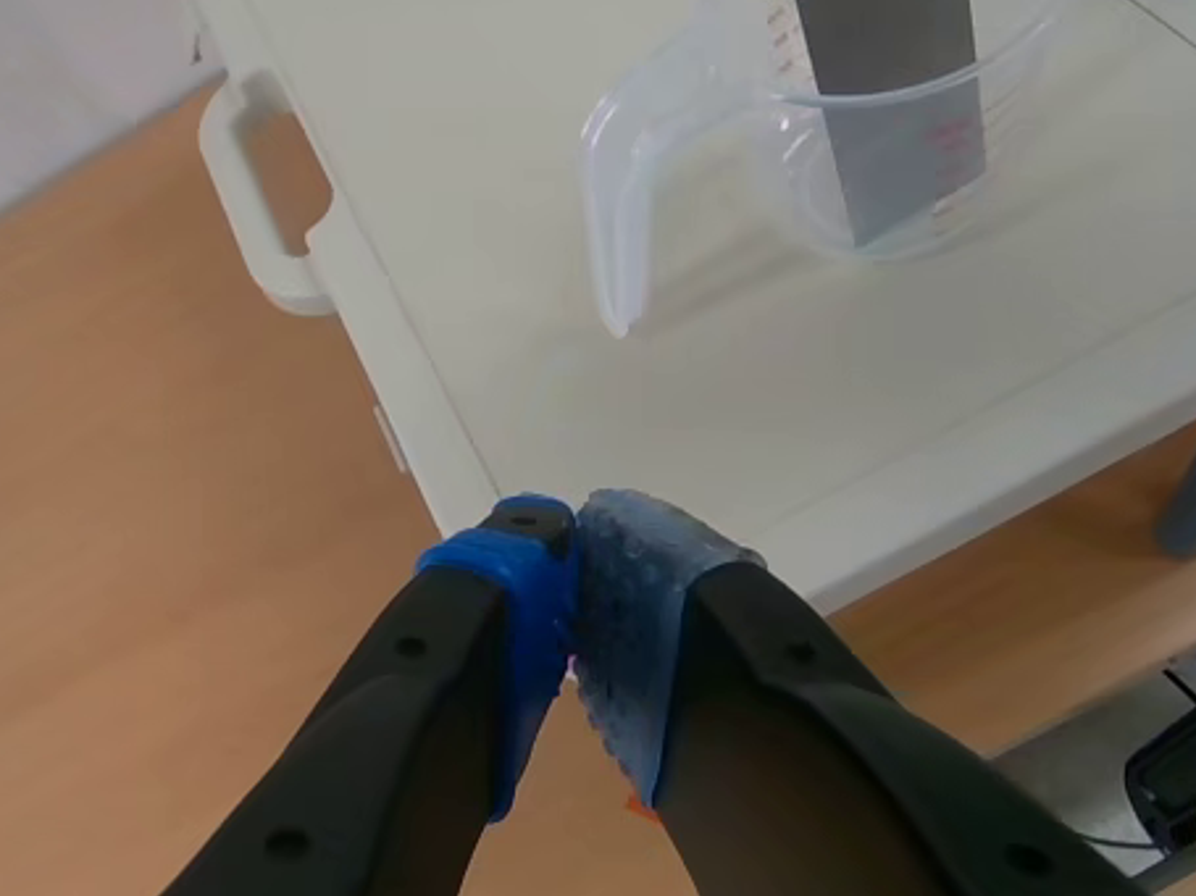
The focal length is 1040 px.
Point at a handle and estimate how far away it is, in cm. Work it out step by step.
Pixel: (674, 98)
Edges: (591, 264), (707, 45)
Apparent size = sqrt((707 - 591)**2 + (264 - 45)**2) = 248 px
Physical size ~ 6.8 cm
Depth = focal length * physical size / apparent size = 1040 * 6.8 / 248 = 28.5 cm
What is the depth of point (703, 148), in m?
0.36
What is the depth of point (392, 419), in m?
0.34
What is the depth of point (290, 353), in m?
0.67
